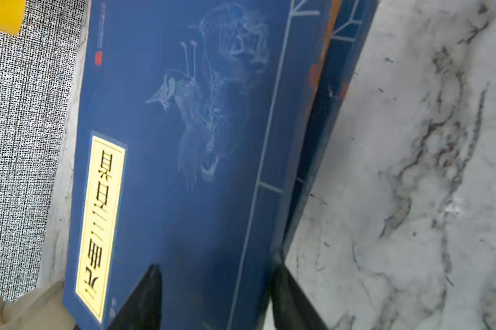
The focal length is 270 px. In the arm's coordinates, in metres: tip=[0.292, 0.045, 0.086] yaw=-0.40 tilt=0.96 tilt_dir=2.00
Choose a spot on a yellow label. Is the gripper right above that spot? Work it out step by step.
Yellow label: pixel (107, 154)
Going straight down, the gripper lands at: (219, 285)
Gap right in the image ≈ -0.074 m
Gap up in the image ≈ 0.045 m
Image right, in the arm's axes = (cos(yaw), sin(yaw)) = (cos(-0.40), sin(-0.40)) = (0.921, -0.389)
Image up, in the arm's axes = (-sin(yaw), cos(yaw)) = (0.389, 0.921)
Move = gap right × image right + gap up × image up = -0.074 × (0.921, -0.389) + 0.045 × (0.389, 0.921) = (-0.051, 0.070) m
Target = tip + move = (0.292, 0.045) + (-0.051, 0.070) = (0.241, 0.115) m
Length of the move = √((-0.051)² + 0.070²) = 0.087 m
Lined up (within 0.02 m)? 0.087 ≥ 0.02, so no
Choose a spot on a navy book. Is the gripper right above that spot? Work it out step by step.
Navy book: pixel (206, 44)
Going straight down, the gripper lands at: (219, 285)
Gap right in the image ≈ 0.001 m
Gap up in the image ≈ 0.080 m
Image right, in the arm's axes = (cos(yaw), sin(yaw)) = (cos(-0.40), sin(-0.40)) = (0.921, -0.389)
Image up, in the arm's axes = (-sin(yaw), cos(yaw)) = (0.389, 0.921)
Move = gap right × image right + gap up × image up = 0.001 × (0.921, -0.389) + 0.080 × (0.389, 0.921) = (0.032, 0.073) m
Target = tip + move = (0.292, 0.045) + (0.032, 0.073) = (0.324, 0.118) m
Length of the move = √(0.032² + 0.073²) = 0.080 m
Lined up (within 0.02 m)? 0.080 ≥ 0.02, so no
